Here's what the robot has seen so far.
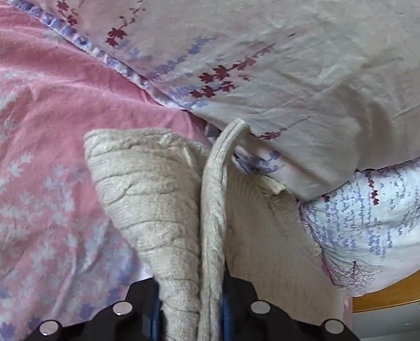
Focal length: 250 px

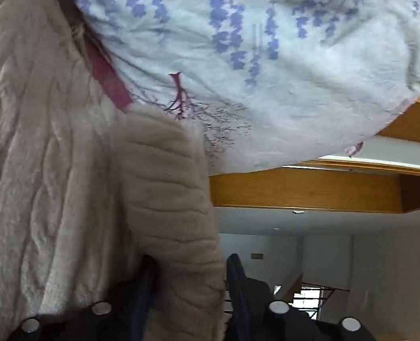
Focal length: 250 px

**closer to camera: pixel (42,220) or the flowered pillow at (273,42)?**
pixel (42,220)

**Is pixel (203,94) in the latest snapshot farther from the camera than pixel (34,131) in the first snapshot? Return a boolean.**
true

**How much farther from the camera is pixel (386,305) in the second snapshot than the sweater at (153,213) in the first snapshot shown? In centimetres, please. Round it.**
222 cm

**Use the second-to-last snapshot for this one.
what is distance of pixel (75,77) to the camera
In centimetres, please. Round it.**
13 cm

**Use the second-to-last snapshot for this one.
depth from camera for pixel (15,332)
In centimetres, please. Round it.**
6 cm

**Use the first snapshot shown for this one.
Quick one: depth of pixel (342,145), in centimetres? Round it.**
17 cm

